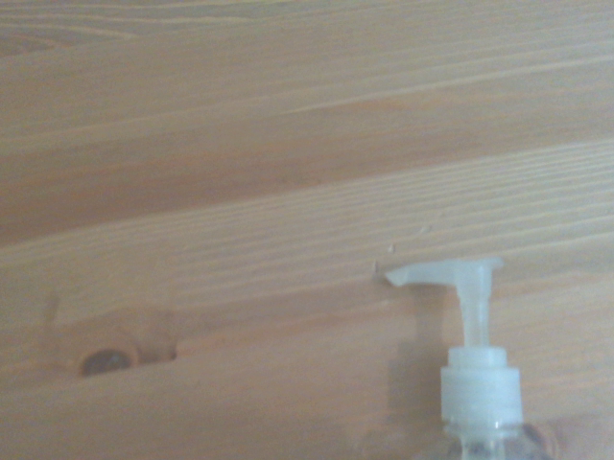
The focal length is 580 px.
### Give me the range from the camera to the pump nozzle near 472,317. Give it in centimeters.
22.5 centimetres

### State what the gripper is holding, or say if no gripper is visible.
no gripper visible

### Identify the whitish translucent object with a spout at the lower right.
a pump dispenser top on a bottle

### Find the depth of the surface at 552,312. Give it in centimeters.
22.9 centimetres

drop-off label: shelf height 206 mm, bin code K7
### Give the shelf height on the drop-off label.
206 mm

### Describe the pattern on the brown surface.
wood grain with knots

